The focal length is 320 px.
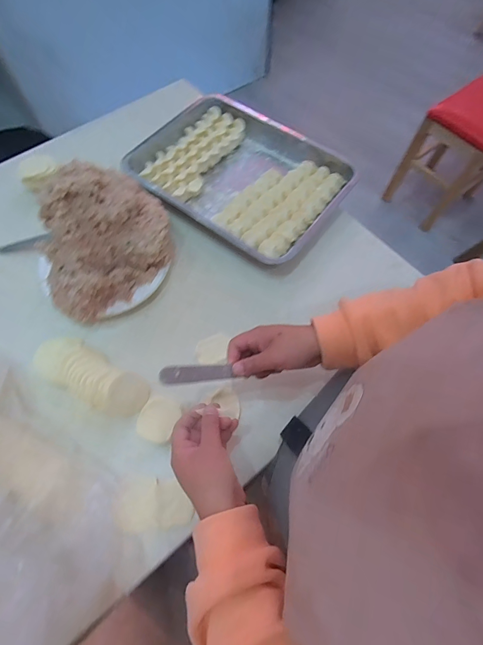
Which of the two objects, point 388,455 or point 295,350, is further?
point 295,350

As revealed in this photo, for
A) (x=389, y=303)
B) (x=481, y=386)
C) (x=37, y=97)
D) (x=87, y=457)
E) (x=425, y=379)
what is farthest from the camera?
(x=37, y=97)

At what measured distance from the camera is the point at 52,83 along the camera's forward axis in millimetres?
1610

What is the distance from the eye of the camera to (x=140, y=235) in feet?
1.674

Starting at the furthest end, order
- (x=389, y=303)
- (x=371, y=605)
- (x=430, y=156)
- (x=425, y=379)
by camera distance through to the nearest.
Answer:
(x=430, y=156) → (x=389, y=303) → (x=425, y=379) → (x=371, y=605)

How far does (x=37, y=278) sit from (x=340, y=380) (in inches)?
21.06

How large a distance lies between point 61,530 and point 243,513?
22.0 cm

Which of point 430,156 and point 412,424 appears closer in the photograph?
point 412,424

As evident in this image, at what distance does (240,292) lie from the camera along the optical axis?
0.560 m

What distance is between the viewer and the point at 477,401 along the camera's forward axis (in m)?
0.177

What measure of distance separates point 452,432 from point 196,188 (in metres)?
0.586

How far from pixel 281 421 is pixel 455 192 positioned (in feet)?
5.122

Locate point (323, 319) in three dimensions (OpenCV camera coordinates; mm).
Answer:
(99, -3, 384)

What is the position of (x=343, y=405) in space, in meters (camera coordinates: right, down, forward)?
(0.091, 0.074, 0.284)

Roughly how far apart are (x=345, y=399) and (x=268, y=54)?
248.9cm

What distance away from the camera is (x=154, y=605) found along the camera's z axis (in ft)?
1.372

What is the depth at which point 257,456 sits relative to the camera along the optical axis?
0.446 meters

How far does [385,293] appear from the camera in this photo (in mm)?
375

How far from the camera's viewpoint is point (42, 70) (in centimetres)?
156.7

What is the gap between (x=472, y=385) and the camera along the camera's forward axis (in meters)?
0.186

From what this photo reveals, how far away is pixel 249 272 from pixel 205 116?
1.326ft

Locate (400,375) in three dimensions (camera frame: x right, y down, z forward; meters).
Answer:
(0.117, 0.039, 0.233)

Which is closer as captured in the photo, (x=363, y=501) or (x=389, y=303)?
(x=363, y=501)
